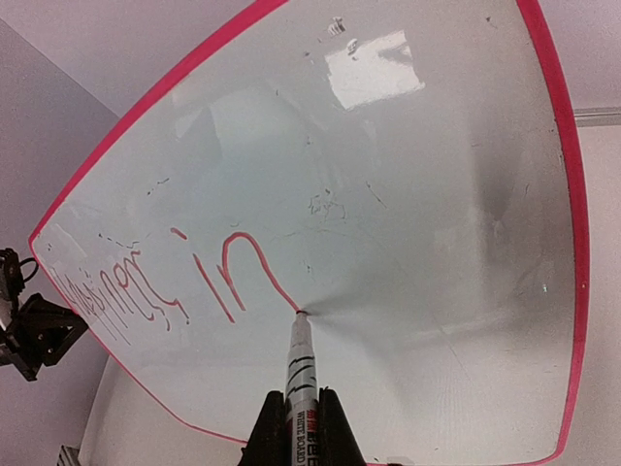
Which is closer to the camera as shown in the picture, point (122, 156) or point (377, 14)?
point (377, 14)

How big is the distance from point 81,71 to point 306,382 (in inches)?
29.36

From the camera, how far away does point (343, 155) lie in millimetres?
101

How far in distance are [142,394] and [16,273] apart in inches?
12.54

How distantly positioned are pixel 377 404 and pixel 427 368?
1.90 inches

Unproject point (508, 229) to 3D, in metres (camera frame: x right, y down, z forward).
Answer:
(0.065, -0.001, 0.092)

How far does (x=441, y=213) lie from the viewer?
9.9cm

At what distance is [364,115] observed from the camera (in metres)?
0.09

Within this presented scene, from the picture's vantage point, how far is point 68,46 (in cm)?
47.0

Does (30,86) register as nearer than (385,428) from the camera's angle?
No

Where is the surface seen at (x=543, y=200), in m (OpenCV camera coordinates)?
(0.072, -0.010, 0.083)

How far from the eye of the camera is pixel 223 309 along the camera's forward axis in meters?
0.17

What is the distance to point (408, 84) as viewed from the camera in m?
0.08

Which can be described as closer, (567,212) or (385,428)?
(567,212)

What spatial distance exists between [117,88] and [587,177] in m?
0.78

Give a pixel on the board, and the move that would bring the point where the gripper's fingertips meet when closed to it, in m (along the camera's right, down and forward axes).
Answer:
[436,193], offset (0.038, -0.063, 0.002)

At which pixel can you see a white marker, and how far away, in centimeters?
[299, 374], 10.1 centimeters

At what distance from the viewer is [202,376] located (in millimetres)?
240

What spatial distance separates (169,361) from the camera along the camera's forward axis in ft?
0.83
